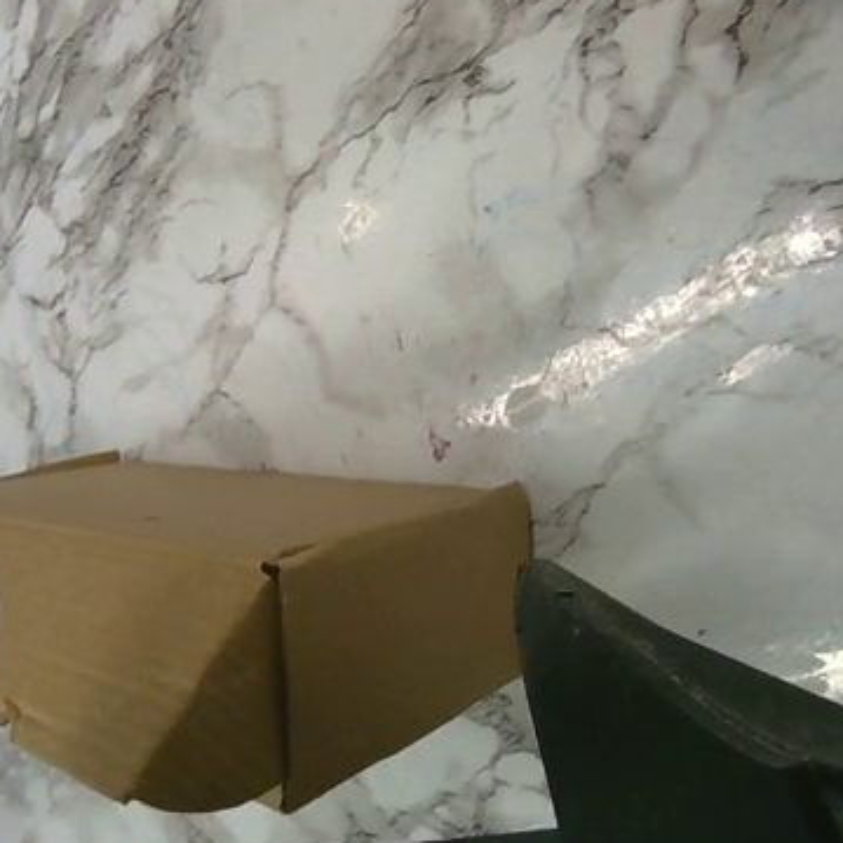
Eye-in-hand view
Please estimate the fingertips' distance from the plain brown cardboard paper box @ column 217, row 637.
2.5 cm
